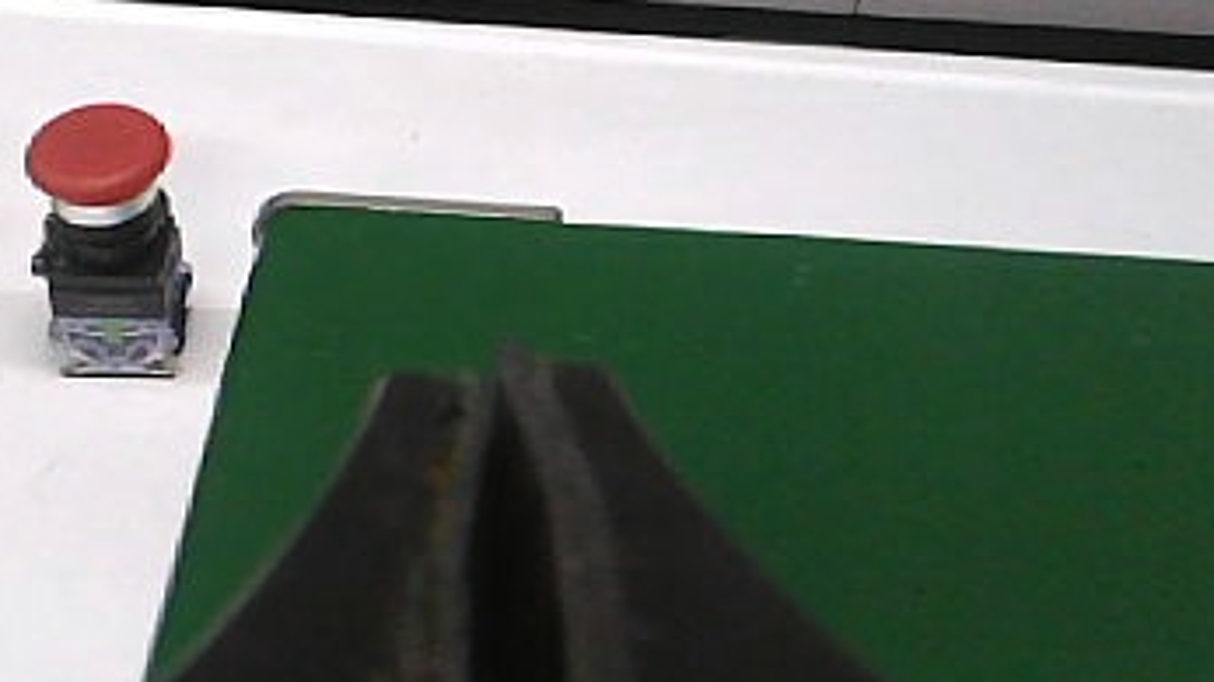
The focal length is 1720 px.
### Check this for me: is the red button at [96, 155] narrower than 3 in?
yes

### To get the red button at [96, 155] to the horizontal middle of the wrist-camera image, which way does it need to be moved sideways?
right

